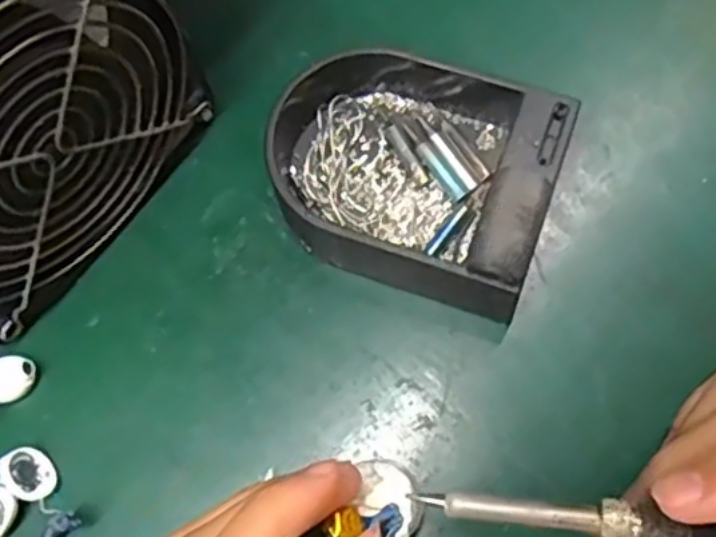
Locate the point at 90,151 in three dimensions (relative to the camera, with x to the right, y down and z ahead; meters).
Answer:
(-0.086, -0.038, 0.261)

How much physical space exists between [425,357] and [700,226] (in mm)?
112

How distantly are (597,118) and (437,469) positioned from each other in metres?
0.144

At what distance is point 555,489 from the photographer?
0.262 metres

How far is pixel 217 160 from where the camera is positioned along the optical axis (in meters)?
0.307

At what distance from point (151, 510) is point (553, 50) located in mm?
226

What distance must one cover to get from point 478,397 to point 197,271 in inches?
4.36

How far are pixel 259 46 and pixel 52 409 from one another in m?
0.158

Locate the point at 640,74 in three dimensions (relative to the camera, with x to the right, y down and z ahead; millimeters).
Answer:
(110, -75, 307)

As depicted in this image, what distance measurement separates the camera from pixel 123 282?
0.295 meters

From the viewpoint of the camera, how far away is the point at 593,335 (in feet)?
0.920

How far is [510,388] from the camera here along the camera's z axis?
276 mm

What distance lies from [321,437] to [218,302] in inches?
2.42

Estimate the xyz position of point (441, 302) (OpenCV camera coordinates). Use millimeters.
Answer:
(30, 12, 285)

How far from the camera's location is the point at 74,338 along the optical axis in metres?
0.291

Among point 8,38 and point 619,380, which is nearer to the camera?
point 8,38

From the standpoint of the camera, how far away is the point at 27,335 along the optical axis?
0.290 metres

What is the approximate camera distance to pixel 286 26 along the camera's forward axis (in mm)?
326

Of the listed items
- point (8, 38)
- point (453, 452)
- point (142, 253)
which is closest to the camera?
point (8, 38)

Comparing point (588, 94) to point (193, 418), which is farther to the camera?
point (588, 94)

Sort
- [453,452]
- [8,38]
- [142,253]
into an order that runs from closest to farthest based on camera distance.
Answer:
[8,38] → [453,452] → [142,253]

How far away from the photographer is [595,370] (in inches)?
10.88
